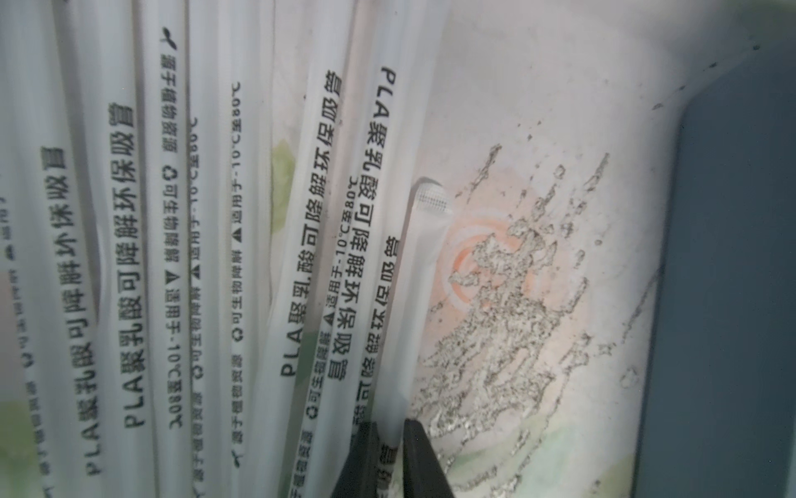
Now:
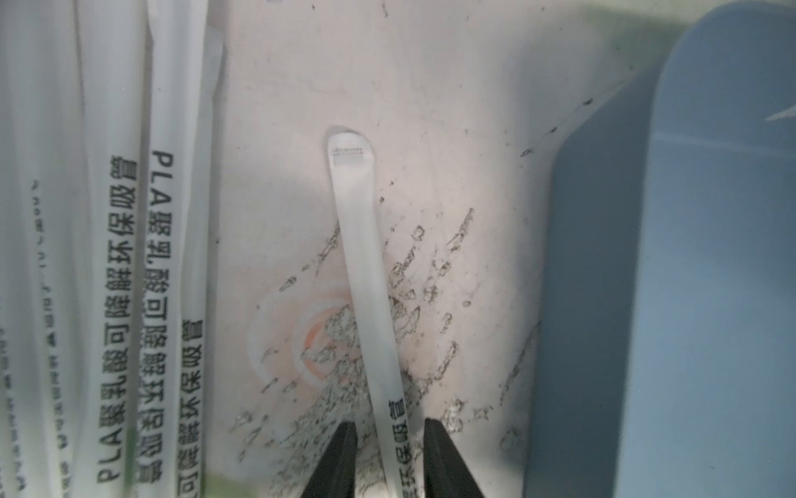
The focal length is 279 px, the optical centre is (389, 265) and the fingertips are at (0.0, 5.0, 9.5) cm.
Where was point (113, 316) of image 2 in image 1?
[312, 219]
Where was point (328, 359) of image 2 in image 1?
[472, 284]
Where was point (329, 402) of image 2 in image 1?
[470, 325]
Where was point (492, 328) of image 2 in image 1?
[620, 268]
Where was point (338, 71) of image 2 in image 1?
[500, 15]
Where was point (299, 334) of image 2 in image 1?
[448, 257]
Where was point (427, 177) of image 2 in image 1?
[570, 121]
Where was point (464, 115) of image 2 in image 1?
[605, 67]
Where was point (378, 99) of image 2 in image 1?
[532, 44]
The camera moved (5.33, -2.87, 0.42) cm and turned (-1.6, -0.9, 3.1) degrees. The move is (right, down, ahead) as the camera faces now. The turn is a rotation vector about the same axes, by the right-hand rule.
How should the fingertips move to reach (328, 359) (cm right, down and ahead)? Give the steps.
In image 1: (472, 284)
Lens distortion: small
Without the rotation = (472, 284) rotated by (1.6, 0.9, -3.1) degrees = (477, 272)
Parallax in x = 477 - 328 = 149 px
Pixels from centre = 477 - 389 = 88 px
Depth = (focal length × move right - pixels from centre × move ahead) / parallax = (279 × 5.33 - 88 × 0.42) / 149 = (1487.07 - 36.96) / 149 = 1450.11 / 149 = 9.7 cm
Right of the camera ≈ -2.1 cm
Down from the camera ≈ 3.0 cm
Offset = (right, down, depth) - fingertips = (-2.1, 3.0, 9.7) - (0.0, 5.0, 9.5) = (-2.1, -2.0, 0.2) cm
Is that point where the fingertips would close? maybe
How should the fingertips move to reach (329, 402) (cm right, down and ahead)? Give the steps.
In image 1: (470, 325)
Lens distortion: small
Without the rotation = (470, 325) rotated by (1.6, 0.9, -3.1) degrees = (477, 313)
Parallax in x = 477 - 329 = 148 px
Pixels from centre = 477 - 389 = 88 px
Depth = (focal length × move right - pixels from centre × move ahead) / parallax = (279 × 5.33 - 88 × 0.42) / 148 = (1487.07 - 36.96) / 148 = 1450.11 / 148 = 9.8 cm
Right of the camera ≈ -2.1 cm
Down from the camera ≈ 4.5 cm
Offset = (right, down, depth) - fingertips = (-2.1, 4.5, 9.8) - (0.0, 5.0, 9.5) = (-2.1, -0.5, 0.3) cm
Is that point where the fingertips would close? maybe
